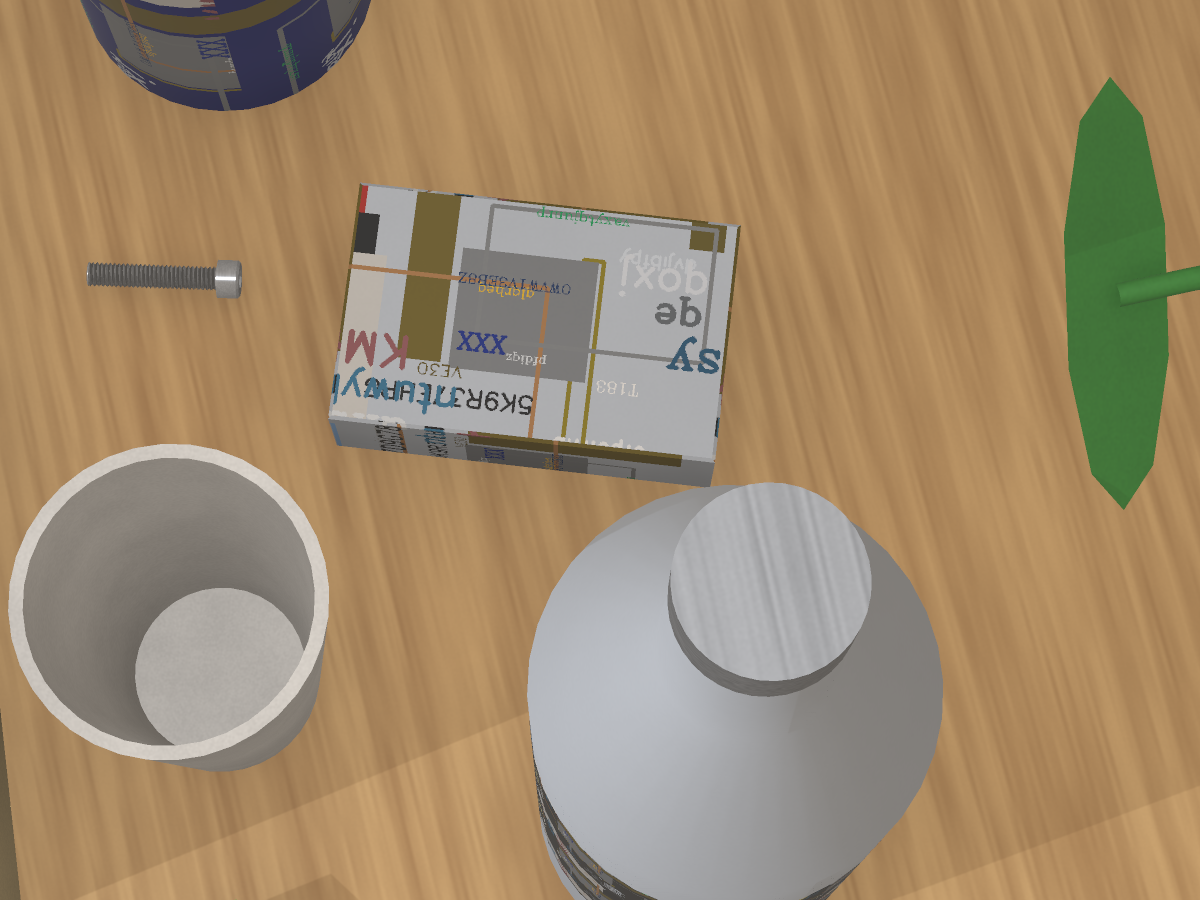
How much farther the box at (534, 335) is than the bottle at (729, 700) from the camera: 10.2 in.
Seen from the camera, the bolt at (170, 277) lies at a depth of 31.9 in.
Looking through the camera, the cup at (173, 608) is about 31.4 in away.
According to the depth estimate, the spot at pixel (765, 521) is 19.7 in from the camera.
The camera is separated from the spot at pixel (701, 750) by 22.1 in.
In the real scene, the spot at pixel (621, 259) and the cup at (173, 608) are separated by 5.3 in, point to point.
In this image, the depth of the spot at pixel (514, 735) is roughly 31.3 in.
